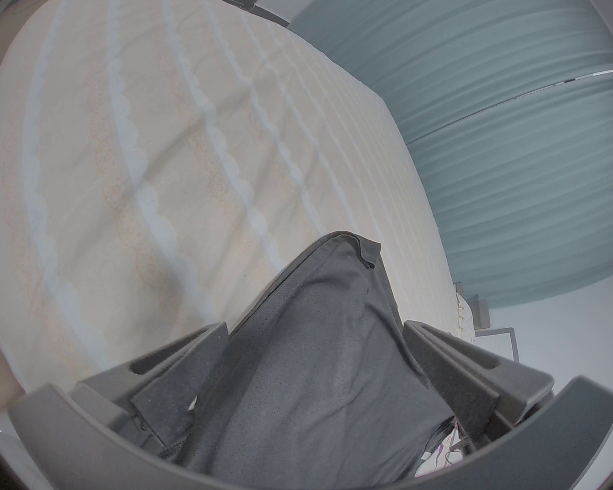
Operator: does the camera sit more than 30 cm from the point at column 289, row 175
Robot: Nope
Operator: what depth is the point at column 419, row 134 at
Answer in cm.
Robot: 113.7 cm
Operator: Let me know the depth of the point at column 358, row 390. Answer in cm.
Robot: 20.7 cm
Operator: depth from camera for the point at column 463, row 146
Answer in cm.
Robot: 99.2 cm
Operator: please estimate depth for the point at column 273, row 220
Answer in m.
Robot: 0.180 m
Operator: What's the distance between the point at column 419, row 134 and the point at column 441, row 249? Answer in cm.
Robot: 84.6 cm
